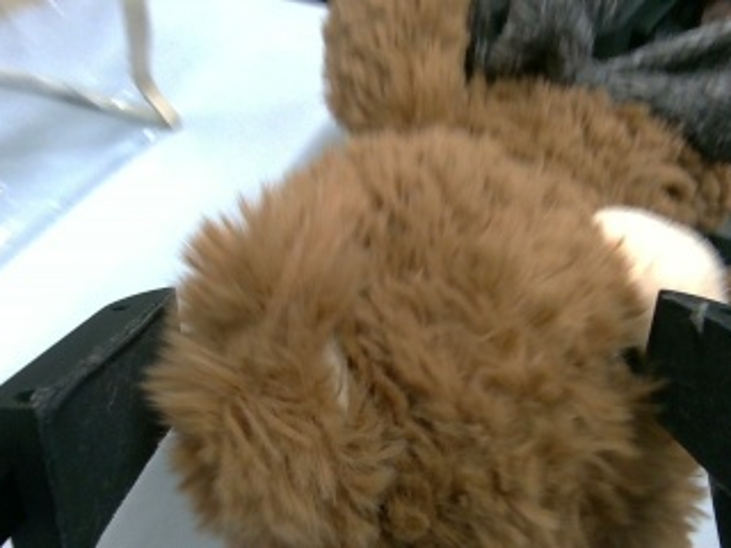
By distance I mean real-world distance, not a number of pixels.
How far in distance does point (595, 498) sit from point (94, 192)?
265 mm

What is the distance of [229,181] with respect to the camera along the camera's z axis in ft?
0.906

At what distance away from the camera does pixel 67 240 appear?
0.235 metres

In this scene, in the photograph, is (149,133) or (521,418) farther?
(149,133)

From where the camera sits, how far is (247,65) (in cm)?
37.0

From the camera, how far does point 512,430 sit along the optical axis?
0.077 meters

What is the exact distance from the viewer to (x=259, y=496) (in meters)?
0.066

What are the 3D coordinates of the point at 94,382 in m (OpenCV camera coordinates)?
(-0.036, 0.014, 0.065)

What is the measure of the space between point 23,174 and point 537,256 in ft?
0.916

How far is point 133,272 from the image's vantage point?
0.226m

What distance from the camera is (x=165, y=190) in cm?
26.6

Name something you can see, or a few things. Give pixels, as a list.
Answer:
- pale muzzle (661, 259)

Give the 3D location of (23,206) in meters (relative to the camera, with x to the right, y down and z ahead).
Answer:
(-0.171, -0.034, 0.247)

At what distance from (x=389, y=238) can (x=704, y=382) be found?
58mm

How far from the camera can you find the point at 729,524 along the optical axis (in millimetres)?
75

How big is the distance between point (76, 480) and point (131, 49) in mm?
259

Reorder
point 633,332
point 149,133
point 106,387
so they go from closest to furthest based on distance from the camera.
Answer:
point 106,387, point 633,332, point 149,133

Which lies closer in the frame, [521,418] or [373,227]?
[521,418]
